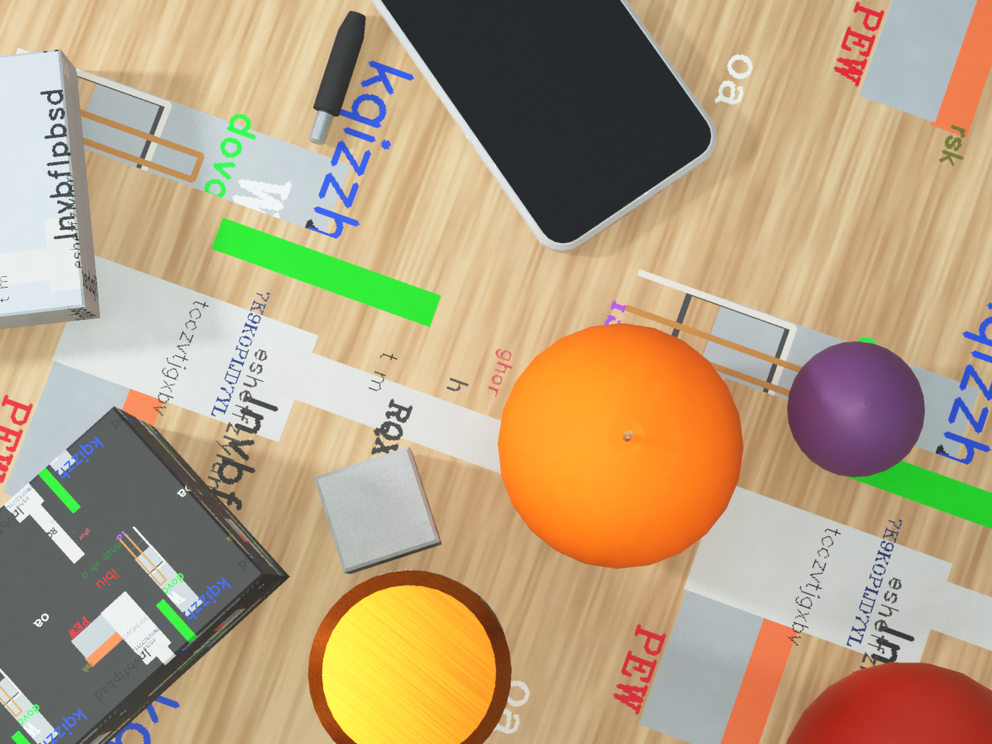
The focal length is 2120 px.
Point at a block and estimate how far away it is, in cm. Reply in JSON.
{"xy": [378, 510], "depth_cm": 65.7}
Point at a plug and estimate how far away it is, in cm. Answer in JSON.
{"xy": [337, 74], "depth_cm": 69.4}
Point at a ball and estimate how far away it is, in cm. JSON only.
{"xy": [856, 409], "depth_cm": 64.9}
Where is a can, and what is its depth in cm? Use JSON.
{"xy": [410, 663], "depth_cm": 55.0}
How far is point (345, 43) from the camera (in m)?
0.69
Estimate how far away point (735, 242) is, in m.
0.70
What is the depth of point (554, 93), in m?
0.69
